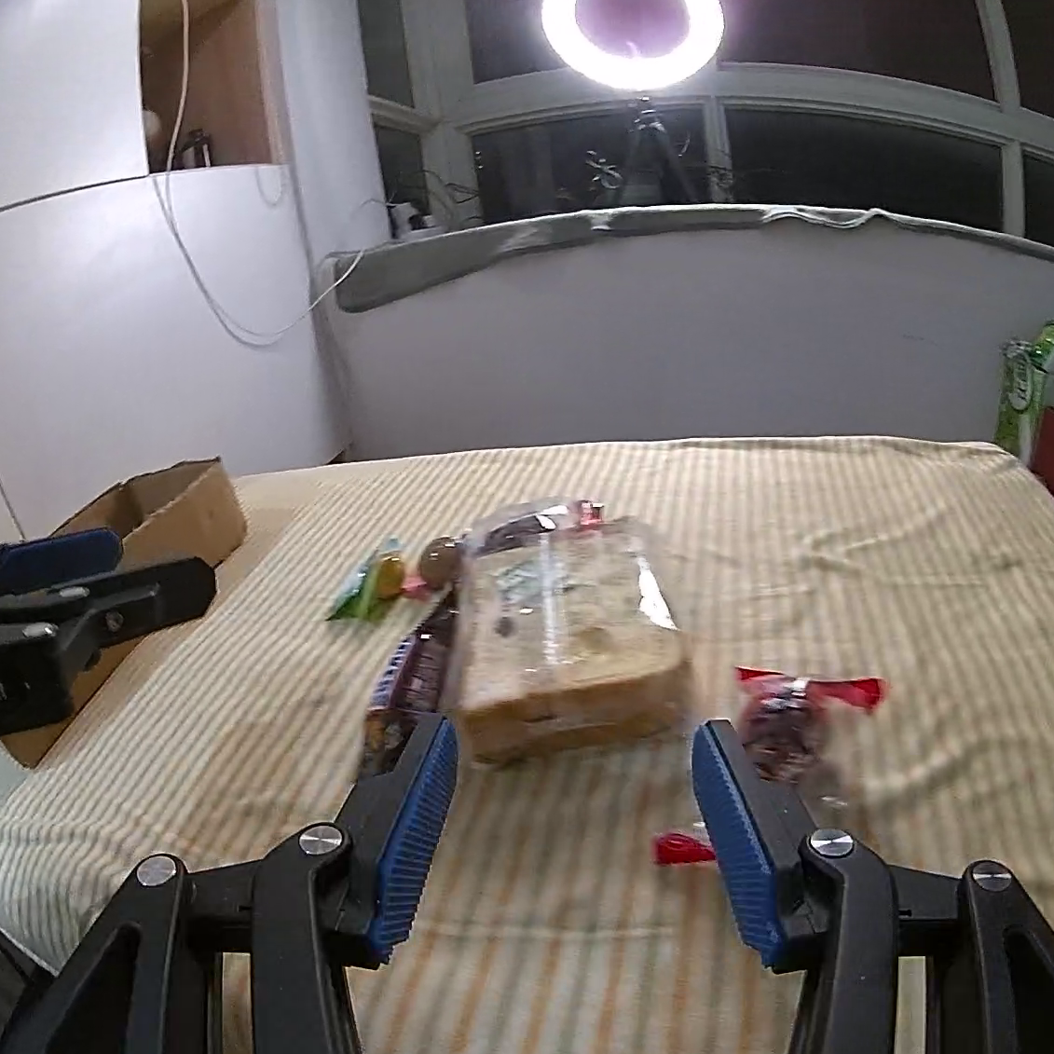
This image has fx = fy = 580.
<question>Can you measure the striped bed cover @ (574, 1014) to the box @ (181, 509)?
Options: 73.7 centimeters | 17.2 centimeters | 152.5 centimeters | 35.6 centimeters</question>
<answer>35.6 centimeters</answer>
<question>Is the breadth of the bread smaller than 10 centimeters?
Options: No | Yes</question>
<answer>Yes</answer>
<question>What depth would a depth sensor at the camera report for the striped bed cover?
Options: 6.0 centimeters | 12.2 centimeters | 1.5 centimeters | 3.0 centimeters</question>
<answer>12.2 centimeters</answer>
